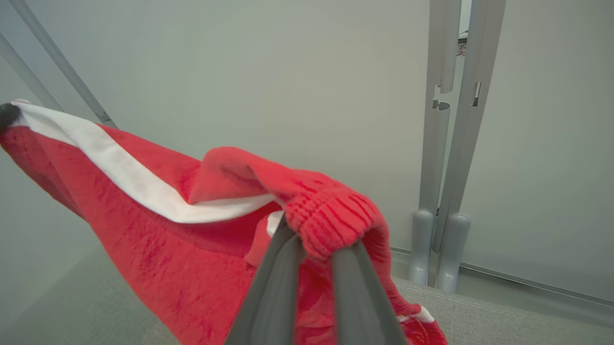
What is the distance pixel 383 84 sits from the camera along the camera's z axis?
36.4 cm

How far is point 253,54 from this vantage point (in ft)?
1.37

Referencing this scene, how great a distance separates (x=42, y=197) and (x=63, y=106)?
28.2 centimetres

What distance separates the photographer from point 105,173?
177 mm

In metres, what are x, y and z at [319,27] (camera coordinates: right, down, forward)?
(0.019, -0.215, 0.350)

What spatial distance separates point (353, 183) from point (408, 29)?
29.5 centimetres

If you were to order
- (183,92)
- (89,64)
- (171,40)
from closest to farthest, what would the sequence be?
(171,40)
(183,92)
(89,64)

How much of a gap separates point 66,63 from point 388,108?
0.88 m

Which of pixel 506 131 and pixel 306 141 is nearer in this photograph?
pixel 506 131

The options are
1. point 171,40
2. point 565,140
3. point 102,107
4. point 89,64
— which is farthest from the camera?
point 102,107

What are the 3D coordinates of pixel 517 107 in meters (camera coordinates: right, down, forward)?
(0.287, -0.088, 0.313)

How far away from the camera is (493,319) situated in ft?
0.85

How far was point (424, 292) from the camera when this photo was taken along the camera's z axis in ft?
1.01

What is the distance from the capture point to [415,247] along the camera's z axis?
1.769ft

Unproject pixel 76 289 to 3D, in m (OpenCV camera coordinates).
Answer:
(-0.379, 0.194, 0.370)

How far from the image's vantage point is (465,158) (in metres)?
0.39

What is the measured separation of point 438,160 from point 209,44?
465 mm

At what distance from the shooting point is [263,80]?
0.44 metres

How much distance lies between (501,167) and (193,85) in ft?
1.99

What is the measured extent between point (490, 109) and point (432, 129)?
0.08 meters

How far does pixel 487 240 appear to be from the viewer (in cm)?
46.9

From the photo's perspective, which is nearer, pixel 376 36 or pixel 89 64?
pixel 376 36

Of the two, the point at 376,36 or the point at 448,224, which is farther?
the point at 448,224
